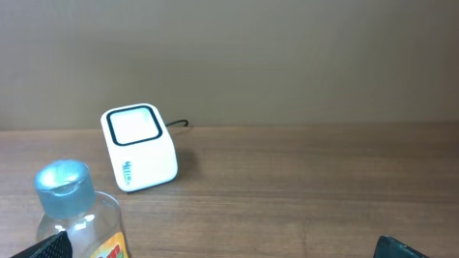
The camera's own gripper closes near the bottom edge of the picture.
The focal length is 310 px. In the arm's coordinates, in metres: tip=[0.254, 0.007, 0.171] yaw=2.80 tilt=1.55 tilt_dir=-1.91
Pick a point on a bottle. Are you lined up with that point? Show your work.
Bottle: at (86, 252)
Going straight down, the gripper lands: below the image
Offset right in the image ≈ -0.089 m
Offset up in the image ≈ 0.074 m
Image right, in the arm's axes = (cos(yaw), sin(yaw)) = (cos(2.80), sin(2.80)) = (-0.942, 0.335)
Image up, in the arm's axes = (-sin(yaw), cos(yaw)) = (-0.335, -0.942)
Move = offset right × image right + offset up × image up = -0.089 × (-0.942, 0.335) + 0.074 × (-0.335, -0.942) = (0.059, -0.100) m
New position = tip + move = (0.254, 0.007) + (0.059, -0.100) = (0.313, -0.093) m
Distance to move = √(0.059² + (-0.100)²) = 0.116 m
Lined up (within 0.02 m)? 0.116 ≥ 0.02, so no
